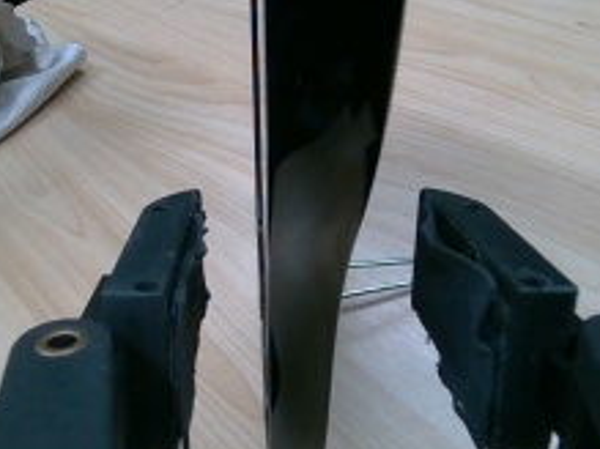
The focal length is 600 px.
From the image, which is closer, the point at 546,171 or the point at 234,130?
the point at 546,171

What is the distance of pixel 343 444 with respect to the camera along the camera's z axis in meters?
0.207

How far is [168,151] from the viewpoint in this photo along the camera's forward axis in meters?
0.333

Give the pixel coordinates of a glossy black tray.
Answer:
[324,140]

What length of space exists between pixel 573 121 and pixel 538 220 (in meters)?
0.070

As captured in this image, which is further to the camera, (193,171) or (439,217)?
(193,171)

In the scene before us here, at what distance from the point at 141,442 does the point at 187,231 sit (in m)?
0.031

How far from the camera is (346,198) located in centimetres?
7.0

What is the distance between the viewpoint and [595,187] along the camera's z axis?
26.9 centimetres

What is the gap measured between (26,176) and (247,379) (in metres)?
0.198

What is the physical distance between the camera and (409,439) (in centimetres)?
20.6

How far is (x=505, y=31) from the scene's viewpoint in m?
0.364

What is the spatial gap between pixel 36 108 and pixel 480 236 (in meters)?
0.366

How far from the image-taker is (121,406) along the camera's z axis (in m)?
0.068

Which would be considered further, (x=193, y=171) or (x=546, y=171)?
(x=193, y=171)

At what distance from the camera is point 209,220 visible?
29.1cm

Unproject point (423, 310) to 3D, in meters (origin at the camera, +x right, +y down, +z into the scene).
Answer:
(0.020, 0.014, 0.101)

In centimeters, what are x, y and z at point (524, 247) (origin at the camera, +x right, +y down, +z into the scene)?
(3.1, 0.3, 8.6)
